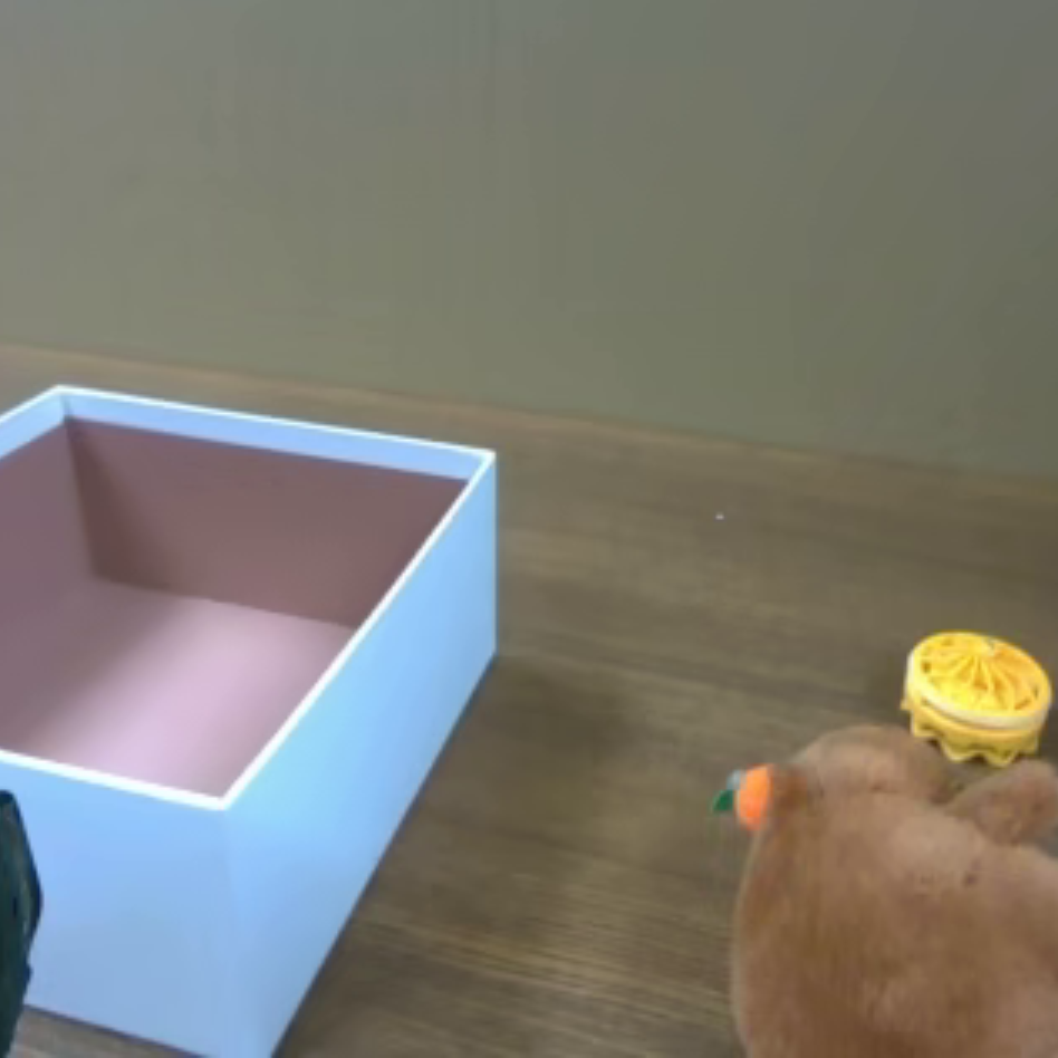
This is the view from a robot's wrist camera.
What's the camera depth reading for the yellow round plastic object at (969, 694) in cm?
39.1 centimeters
